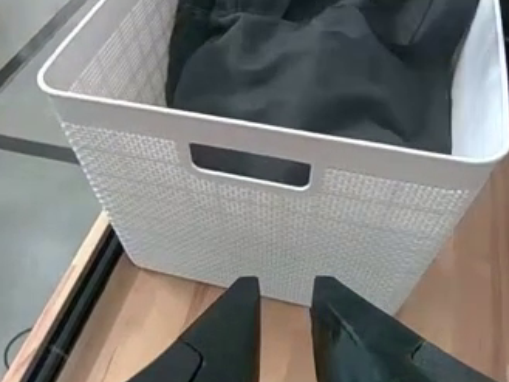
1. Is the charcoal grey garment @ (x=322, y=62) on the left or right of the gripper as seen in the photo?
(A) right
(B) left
A
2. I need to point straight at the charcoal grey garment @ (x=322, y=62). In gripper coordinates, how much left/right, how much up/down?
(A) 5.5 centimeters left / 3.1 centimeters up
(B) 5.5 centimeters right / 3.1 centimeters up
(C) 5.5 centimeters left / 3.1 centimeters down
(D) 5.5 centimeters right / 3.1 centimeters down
B
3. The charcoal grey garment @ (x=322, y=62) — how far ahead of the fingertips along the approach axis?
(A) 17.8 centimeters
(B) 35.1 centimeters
B
